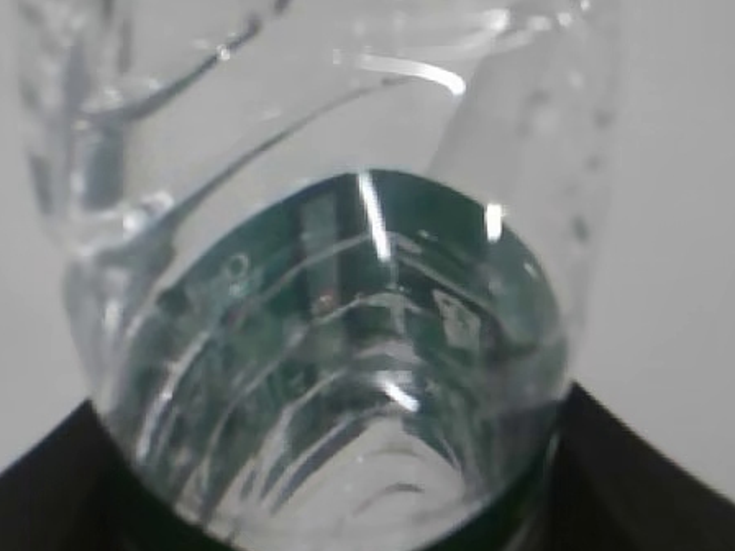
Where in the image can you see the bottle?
[325,248]

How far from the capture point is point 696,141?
0.31 metres

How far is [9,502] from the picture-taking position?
0.257ft

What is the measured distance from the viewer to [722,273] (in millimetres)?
324

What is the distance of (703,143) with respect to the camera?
0.31m

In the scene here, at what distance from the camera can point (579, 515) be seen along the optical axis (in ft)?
0.28

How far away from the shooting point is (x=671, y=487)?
8.4 centimetres

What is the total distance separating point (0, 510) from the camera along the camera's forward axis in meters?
0.08
